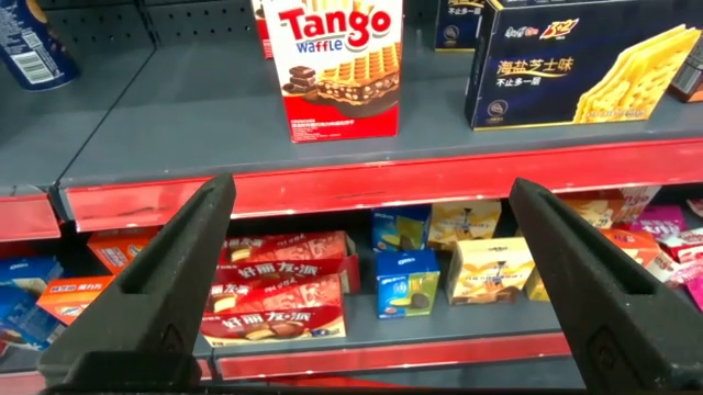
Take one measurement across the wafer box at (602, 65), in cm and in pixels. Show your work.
Real size: about 15.9 cm
Opposite edges: (473, 65), (681, 65)
Apparent size = 681 - 473 = 208 px
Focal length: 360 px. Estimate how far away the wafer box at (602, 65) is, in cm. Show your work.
Depth = focal length * real size / apparent size = 360 * 15.9 / 208 = 27.5 cm
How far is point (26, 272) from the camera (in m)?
0.600
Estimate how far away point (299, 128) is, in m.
0.291
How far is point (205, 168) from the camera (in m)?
0.289
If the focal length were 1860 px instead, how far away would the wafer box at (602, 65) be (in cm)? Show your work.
Depth = focal length * real size / apparent size = 1860 * 15.9 / 208 = 142.2 cm
